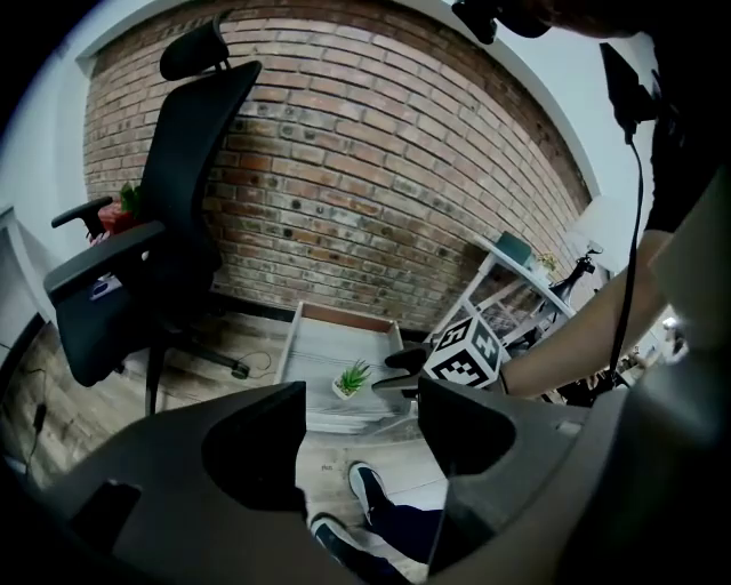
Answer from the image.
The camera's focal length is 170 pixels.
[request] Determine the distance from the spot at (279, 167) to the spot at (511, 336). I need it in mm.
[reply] 995
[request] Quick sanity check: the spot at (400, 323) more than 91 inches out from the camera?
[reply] Nope
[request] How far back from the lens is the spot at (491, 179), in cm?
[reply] 54.8
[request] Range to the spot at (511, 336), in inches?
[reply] 19.4
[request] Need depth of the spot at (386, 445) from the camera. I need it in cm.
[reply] 60.1
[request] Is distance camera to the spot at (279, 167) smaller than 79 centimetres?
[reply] Yep
